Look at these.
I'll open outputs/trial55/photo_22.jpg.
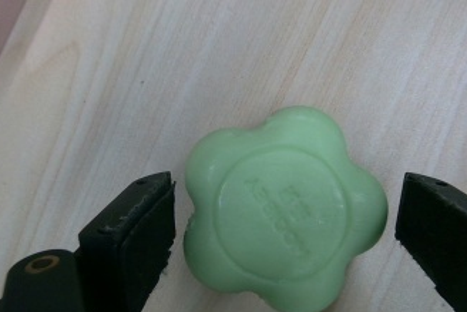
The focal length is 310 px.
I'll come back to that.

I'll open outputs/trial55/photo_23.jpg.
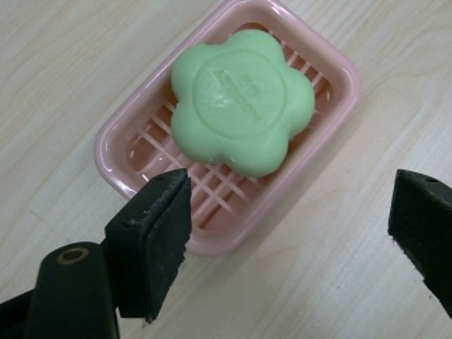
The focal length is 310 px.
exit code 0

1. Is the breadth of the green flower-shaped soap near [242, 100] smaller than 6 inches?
Yes
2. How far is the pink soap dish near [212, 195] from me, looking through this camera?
Around 6 inches
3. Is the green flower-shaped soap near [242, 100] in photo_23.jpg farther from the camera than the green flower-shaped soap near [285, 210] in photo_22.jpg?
Yes
